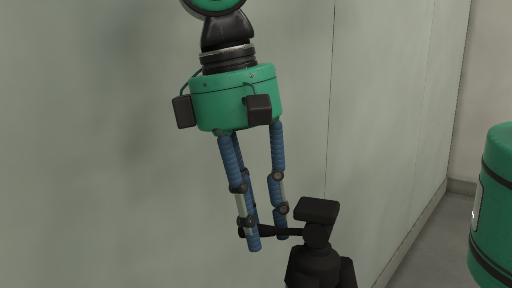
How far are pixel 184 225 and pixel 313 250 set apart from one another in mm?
333

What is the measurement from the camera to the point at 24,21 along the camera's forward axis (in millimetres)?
498

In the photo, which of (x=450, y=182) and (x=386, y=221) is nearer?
(x=386, y=221)

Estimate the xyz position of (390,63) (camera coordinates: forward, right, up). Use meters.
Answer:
(1.615, 0.465, 0.278)

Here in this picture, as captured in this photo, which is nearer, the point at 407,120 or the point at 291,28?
the point at 291,28

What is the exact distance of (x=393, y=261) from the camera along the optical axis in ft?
7.004

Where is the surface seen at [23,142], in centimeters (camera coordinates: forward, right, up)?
(52.1, -25.9, 0.2)

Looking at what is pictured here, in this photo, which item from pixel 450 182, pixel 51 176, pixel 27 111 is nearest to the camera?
pixel 27 111

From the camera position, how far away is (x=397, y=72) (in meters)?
1.706

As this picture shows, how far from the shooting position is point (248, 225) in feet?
1.743

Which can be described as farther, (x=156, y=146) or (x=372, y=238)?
(x=372, y=238)

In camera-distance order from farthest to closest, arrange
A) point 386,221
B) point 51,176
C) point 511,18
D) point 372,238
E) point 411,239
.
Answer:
point 511,18, point 411,239, point 386,221, point 372,238, point 51,176

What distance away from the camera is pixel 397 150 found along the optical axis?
189.8 cm

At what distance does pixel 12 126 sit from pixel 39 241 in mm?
146

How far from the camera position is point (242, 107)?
1.607 ft

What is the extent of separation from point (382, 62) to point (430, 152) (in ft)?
3.662

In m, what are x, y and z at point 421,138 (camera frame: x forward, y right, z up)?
(2.237, 0.792, 0.026)

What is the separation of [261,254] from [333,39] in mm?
559

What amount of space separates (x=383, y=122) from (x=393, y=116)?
0.387 ft

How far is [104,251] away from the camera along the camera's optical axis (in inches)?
25.65

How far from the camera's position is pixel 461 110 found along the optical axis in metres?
2.903

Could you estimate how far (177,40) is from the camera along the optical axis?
2.301 ft

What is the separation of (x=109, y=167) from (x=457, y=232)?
7.765 feet
